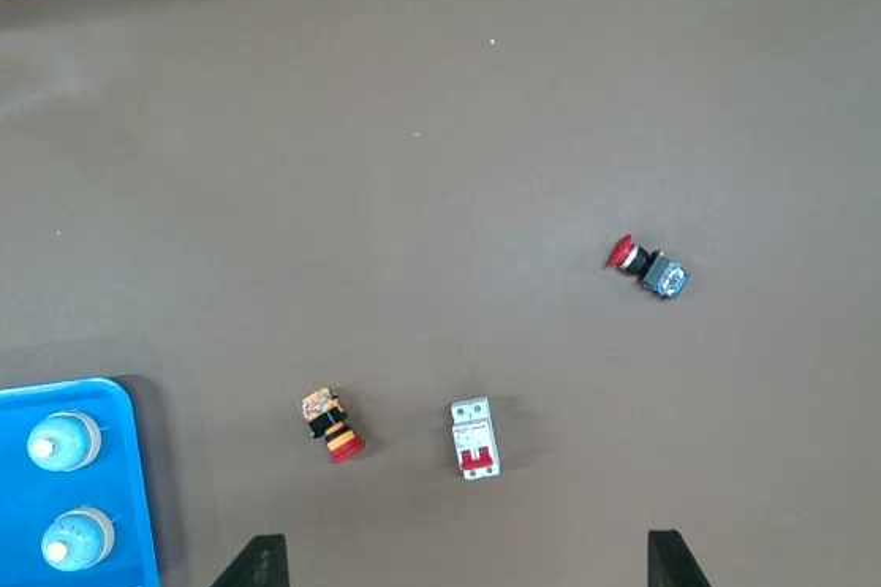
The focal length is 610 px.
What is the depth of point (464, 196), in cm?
65.4
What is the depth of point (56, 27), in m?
0.655
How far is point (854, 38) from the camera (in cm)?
64.2
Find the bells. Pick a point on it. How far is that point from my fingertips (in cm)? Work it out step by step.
Where the fingertips would meet: at (467, 543), depth ≈ 16.4 cm
Bells: at (62, 440), depth ≈ 62.6 cm
Forward = object depth - fingertip depth = 62.6 - 16.4 = 46.2 cm
Right of the fingertips ≈ -45.0 cm
Down from the fingertips ≈ 6.4 cm
Distance = sqrt(forward^2 + right^2 + down^2) = sqrt(46.2^2 + (-45.0)^2 + 6.4^2) = 64.8 cm
